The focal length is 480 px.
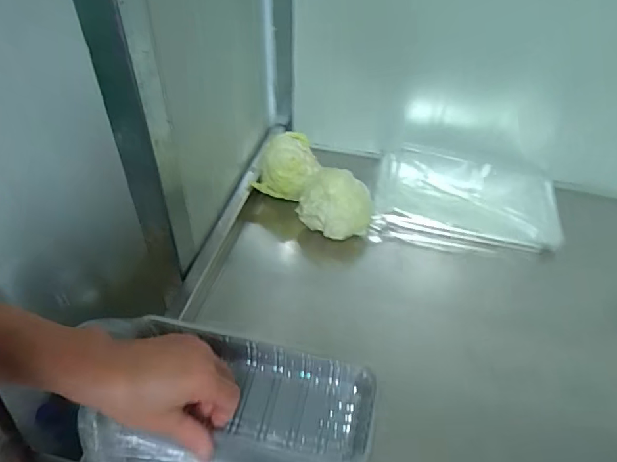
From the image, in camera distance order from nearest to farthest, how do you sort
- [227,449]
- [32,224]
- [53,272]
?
1. [227,449]
2. [32,224]
3. [53,272]

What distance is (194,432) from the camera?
378mm

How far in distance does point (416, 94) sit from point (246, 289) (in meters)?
0.676

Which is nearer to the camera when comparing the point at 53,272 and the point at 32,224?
the point at 32,224

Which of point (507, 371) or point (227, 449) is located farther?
point (507, 371)

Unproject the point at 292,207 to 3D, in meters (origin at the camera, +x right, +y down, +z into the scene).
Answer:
(-0.027, -0.038, 0.795)

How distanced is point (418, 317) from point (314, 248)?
0.564m

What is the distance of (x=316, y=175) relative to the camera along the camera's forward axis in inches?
27.92

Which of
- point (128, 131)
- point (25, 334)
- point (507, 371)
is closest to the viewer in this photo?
point (25, 334)

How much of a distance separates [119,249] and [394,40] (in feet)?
2.492

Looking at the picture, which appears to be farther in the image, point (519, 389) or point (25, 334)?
point (519, 389)

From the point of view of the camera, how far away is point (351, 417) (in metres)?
0.431

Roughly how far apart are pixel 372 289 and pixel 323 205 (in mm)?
593

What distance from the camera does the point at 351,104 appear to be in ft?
4.133

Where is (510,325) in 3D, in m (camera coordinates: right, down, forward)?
(0.476, 0.223, 1.152)

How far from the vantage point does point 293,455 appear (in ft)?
1.312

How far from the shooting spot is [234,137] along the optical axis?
2.702 ft

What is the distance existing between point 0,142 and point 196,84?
1.155 feet

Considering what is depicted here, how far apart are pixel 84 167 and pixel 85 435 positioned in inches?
10.88

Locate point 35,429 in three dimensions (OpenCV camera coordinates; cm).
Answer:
(-47.7, 34.7, 83.6)

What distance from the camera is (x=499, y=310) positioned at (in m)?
1.150

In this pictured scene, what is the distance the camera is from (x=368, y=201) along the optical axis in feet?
2.326

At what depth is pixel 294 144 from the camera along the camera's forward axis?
758 millimetres
